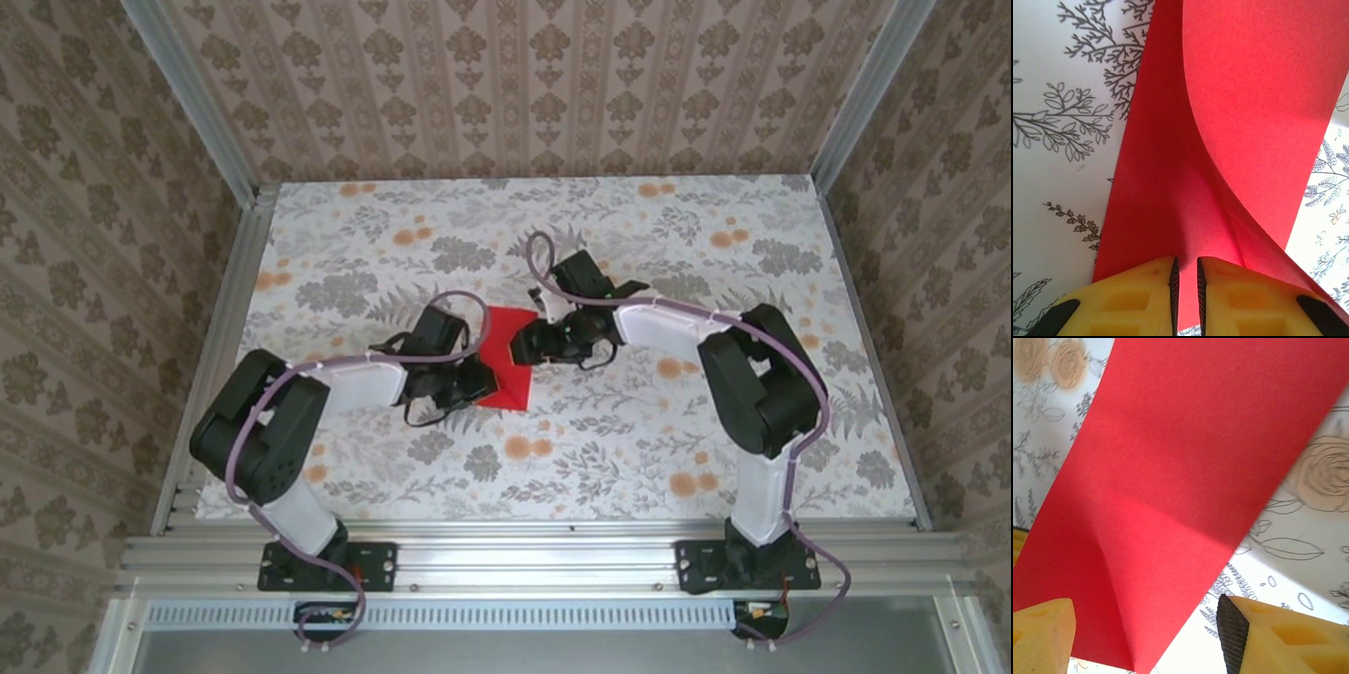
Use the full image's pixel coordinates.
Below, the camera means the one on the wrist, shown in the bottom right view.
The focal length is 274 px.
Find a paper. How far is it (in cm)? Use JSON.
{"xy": [1198, 443], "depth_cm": 11.6}
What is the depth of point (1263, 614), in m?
0.074
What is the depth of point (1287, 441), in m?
0.100
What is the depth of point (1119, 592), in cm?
14.7
